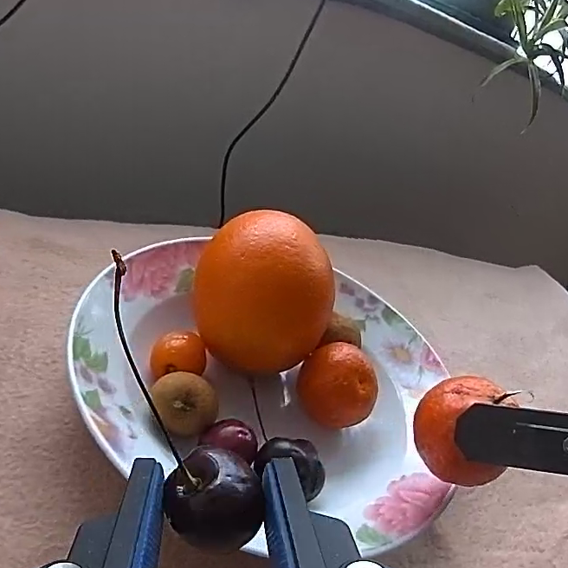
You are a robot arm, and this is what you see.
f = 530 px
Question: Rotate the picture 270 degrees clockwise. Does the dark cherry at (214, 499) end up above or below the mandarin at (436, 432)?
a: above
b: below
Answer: b

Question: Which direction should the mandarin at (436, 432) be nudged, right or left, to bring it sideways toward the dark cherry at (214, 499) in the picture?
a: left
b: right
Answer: a

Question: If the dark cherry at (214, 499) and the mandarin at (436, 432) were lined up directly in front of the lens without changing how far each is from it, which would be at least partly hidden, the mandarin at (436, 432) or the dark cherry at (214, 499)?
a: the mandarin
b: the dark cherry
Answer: a

